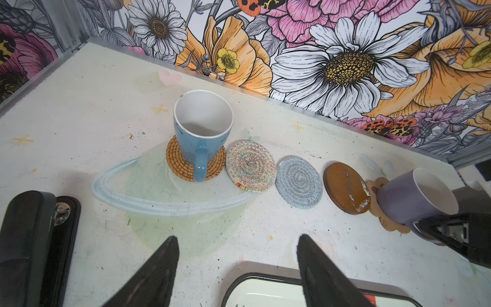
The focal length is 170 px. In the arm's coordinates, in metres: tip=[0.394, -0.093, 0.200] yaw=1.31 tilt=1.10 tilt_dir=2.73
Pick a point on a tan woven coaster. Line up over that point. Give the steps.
Tan woven coaster: at (181, 167)
Going straight down, the gripper lands at: (199, 266)
Error right in the picture ≈ -0.048 m
Error up in the picture ≈ 0.135 m
Picture right, in the arm's axes = (cos(yaw), sin(yaw)) = (cos(1.31), sin(1.31)) = (0.258, 0.966)
Picture up, in the arm's axes = (-sin(yaw), cos(yaw)) = (-0.966, 0.258)
Move = error right · picture right + error up · picture up = -0.048 · (0.258, 0.966) + 0.135 · (-0.966, 0.258) = (-0.143, -0.012) m
New position = tip + move = (0.394, -0.093) + (-0.143, -0.012) = (0.251, -0.105) m
Length of the move = √((-0.143)² + (-0.012)²) = 0.144 m
Lined up to begin with (within 0.02 m)? 0.144 ≥ 0.02, so no
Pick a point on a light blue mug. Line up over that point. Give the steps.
Light blue mug: at (203, 114)
Going straight down, the gripper lands at: (199, 266)
Error right in the picture ≈ -0.025 m, after correcting for the viewing angle (in raw pixels, the point is right of the landing spot)
Error up in the picture ≈ 0.192 m
Picture right, in the arm's axes = (cos(yaw), sin(yaw)) = (cos(1.31), sin(1.31)) = (0.258, 0.966)
Picture up, in the arm's axes = (-sin(yaw), cos(yaw)) = (-0.966, 0.258)
Move = error right · picture right + error up · picture up = -0.025 · (0.258, 0.966) + 0.192 · (-0.966, 0.258) = (-0.192, 0.025) m
New position = tip + move = (0.394, -0.093) + (-0.192, 0.025) = (0.202, -0.068) m
Length of the move = √((-0.192)² + 0.025²) = 0.194 m
Lined up to begin with (within 0.02 m)? 0.194 ≥ 0.02, so no
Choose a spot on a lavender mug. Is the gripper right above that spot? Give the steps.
Lavender mug: at (415, 197)
Going straight down, the gripper lands at: (199, 266)
Error right in the picture ≈ 0.375 m
Error up in the picture ≈ 0.097 m
Picture right, in the arm's axes = (cos(yaw), sin(yaw)) = (cos(1.31), sin(1.31)) = (0.258, 0.966)
Picture up, in the arm's axes = (-sin(yaw), cos(yaw)) = (-0.966, 0.258)
Move = error right · picture right + error up · picture up = 0.375 · (0.258, 0.966) + 0.097 · (-0.966, 0.258) = (0.003, 0.387) m
New position = tip + move = (0.394, -0.093) + (0.003, 0.387) = (0.397, 0.294) m
Length of the move = √(0.003² + 0.387²) = 0.387 m
Lined up (within 0.02 m)? 0.387 ≥ 0.02, so no
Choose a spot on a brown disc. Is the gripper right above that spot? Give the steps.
Brown disc: at (345, 184)
Going straight down, the gripper lands at: (199, 266)
Error right in the picture ≈ 0.298 m
Error up in the picture ≈ 0.141 m
Picture right, in the arm's axes = (cos(yaw), sin(yaw)) = (cos(1.31), sin(1.31)) = (0.258, 0.966)
Picture up, in the arm's axes = (-sin(yaw), cos(yaw)) = (-0.966, 0.258)
Move = error right · picture right + error up · picture up = 0.298 · (0.258, 0.966) + 0.141 · (-0.966, 0.258) = (-0.059, 0.324) m
New position = tip + move = (0.394, -0.093) + (-0.059, 0.324) = (0.335, 0.231) m
Length of the move = √((-0.059)² + 0.324²) = 0.329 m
Lined up (within 0.02 m)? 0.329 ≥ 0.02, so no
